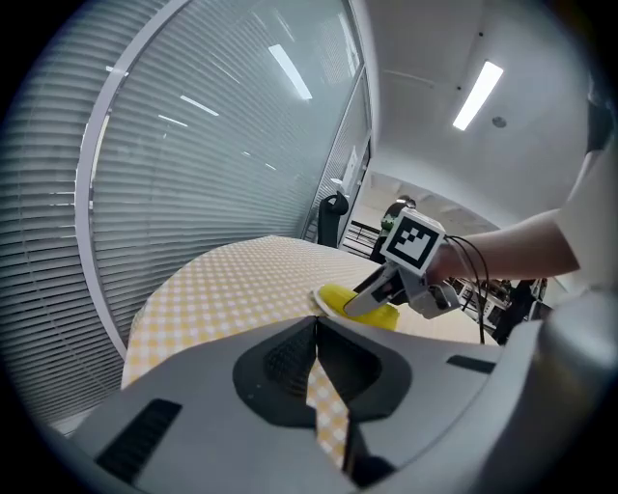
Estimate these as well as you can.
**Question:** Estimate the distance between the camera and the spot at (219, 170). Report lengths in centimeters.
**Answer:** 37 cm

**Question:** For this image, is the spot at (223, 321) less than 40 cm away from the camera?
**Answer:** yes

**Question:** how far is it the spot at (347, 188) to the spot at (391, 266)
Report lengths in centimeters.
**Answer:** 172 cm

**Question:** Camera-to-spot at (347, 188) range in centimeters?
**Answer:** 171 cm

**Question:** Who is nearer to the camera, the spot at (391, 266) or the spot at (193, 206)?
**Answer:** the spot at (391, 266)

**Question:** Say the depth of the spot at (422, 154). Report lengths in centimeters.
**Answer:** 217 cm

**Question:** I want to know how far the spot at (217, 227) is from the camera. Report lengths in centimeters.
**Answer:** 45 cm

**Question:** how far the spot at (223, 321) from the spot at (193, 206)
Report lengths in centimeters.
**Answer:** 36 cm

